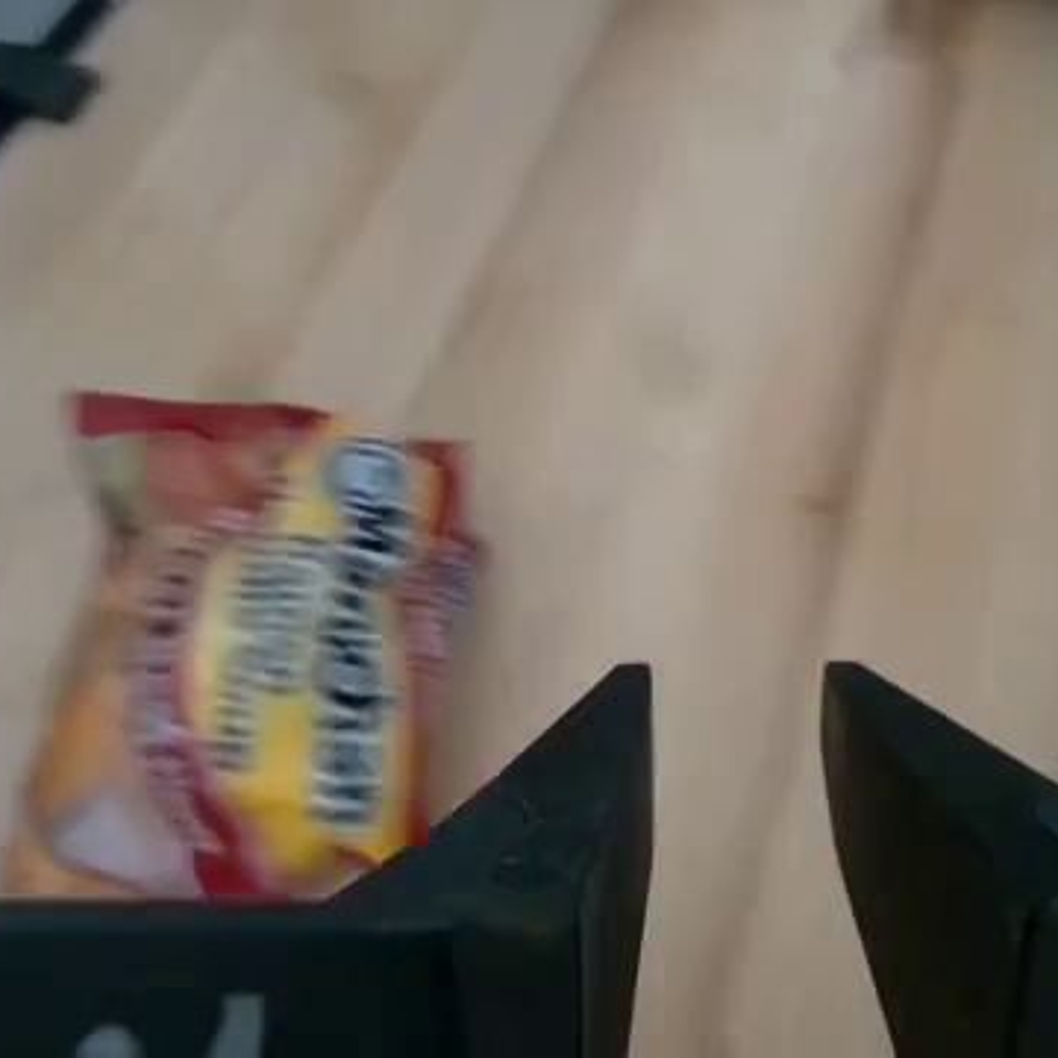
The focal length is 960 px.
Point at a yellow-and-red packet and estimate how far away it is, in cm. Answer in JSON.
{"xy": [230, 768], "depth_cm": 20.0}
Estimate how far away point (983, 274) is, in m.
0.297
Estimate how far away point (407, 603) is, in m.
0.223
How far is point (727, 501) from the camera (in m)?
0.268
